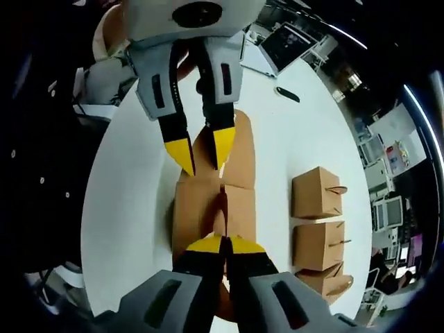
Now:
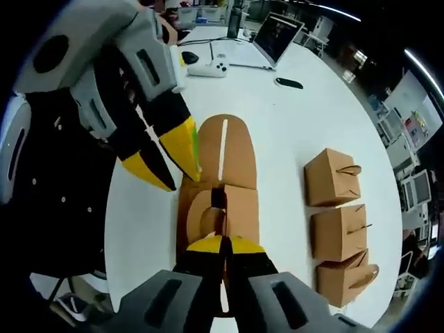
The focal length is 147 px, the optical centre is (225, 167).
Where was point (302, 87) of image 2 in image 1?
[298, 101]
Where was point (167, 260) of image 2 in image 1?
[150, 259]
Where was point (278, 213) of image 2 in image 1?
[266, 221]
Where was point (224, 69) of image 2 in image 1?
hidden
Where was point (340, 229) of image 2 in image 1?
[324, 241]
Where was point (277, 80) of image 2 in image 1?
[278, 89]
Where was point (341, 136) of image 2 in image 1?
[328, 154]
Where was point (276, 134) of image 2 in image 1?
[271, 143]
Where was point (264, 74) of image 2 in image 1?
[266, 80]
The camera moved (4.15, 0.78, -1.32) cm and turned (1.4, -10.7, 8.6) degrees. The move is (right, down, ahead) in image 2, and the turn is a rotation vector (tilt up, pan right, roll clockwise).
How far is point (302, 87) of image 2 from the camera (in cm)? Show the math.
In image 1: (298, 101)
Lens distortion: too large to triangulate
Depth ≈ 45.6 cm
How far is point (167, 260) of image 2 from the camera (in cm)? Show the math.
In image 1: (150, 259)
Lens distortion: too large to triangulate
Depth ≈ 19.6 cm
